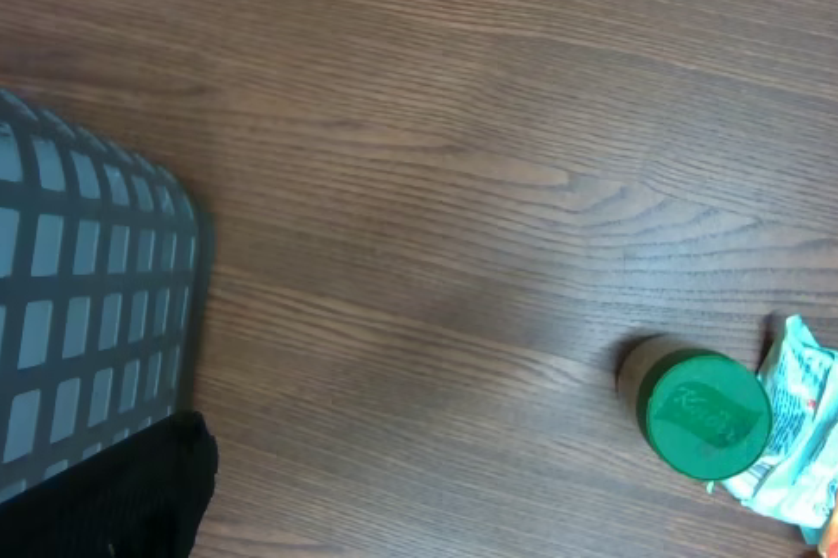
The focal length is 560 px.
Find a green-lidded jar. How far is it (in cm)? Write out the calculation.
Position in the image: (695, 399)
Edge pixels: (665, 460), (719, 352)
Size in the image = √((719 - 665)² + (460 - 352)²) = 121 px
Real size ≈ 6.3 cm
Distance = focal length × real size / size in the image = 560 × 6.3 / 121 = 29.2 cm
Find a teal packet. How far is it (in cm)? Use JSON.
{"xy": [826, 387], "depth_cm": 33.6}
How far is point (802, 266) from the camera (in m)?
0.375
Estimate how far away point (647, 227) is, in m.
0.380
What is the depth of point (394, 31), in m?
0.391
